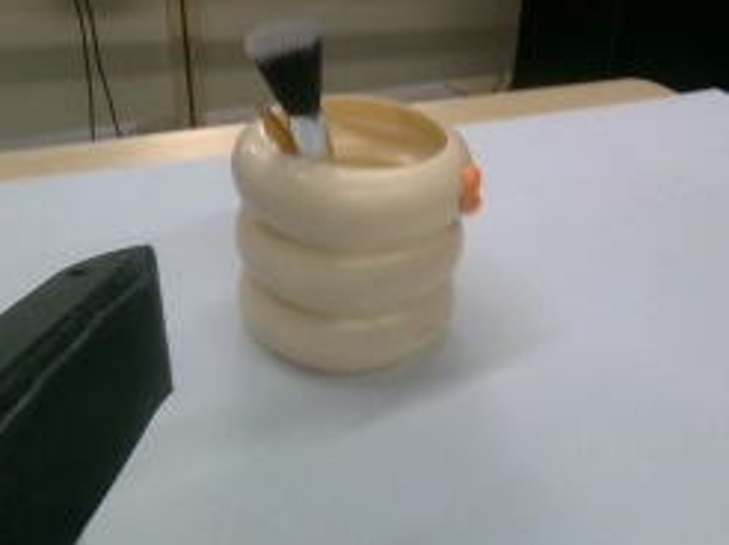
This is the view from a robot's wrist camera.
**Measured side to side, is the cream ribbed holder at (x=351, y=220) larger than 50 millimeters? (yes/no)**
yes

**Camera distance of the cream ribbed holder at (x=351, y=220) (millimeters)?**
around 238 millimeters

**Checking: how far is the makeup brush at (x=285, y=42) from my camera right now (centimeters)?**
around 21.0 centimeters

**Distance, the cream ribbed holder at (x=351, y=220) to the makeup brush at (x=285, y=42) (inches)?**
around 2.6 inches

